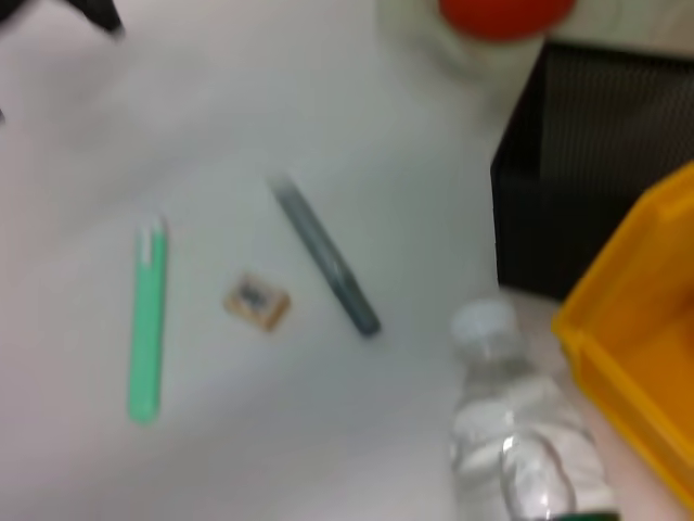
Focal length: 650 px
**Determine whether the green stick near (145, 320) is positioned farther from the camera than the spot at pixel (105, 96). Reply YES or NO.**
NO.

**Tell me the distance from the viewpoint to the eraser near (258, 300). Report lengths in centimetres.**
35.4

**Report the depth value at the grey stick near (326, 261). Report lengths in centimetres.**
35.7

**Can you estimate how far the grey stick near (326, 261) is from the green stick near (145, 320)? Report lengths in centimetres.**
10.7

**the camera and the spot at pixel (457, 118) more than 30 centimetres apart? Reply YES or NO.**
YES.

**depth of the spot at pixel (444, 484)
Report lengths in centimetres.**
29.9

